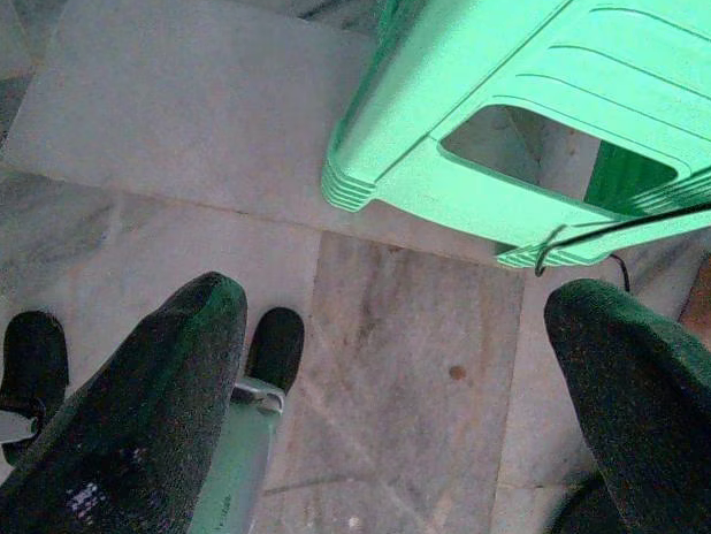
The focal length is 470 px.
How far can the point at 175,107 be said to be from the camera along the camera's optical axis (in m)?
0.645

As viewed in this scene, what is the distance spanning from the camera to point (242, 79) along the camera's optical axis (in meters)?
0.655

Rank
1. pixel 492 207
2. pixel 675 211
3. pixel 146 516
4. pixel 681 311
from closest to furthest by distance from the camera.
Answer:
1. pixel 146 516
2. pixel 675 211
3. pixel 492 207
4. pixel 681 311

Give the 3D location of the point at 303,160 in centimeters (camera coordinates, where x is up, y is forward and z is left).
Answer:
(15.0, 65.9, 7.4)

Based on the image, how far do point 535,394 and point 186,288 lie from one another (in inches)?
27.55

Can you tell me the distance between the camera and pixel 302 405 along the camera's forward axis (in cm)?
65.7

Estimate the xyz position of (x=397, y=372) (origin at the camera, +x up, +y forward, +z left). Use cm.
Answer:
(-15.2, 67.5, -6.1)

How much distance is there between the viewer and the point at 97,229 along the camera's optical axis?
0.632 m

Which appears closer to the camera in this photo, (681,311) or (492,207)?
(492,207)

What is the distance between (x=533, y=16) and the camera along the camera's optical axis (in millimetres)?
224

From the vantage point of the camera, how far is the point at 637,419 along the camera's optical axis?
0.070 meters

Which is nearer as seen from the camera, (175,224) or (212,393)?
(212,393)

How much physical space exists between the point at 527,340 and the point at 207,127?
55.7cm

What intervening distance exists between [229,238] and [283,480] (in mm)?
345

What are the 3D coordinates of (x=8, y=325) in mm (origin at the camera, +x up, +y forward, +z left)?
(-75, 606, 449)

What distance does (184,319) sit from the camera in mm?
76

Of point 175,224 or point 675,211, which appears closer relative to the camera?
point 675,211

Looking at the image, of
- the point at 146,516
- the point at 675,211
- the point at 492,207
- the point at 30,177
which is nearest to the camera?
the point at 146,516

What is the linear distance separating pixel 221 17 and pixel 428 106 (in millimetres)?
477

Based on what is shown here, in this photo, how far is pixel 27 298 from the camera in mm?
621

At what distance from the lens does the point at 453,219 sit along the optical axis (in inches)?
21.80

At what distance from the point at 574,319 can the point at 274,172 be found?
1.980 ft

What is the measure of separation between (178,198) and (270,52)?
245mm
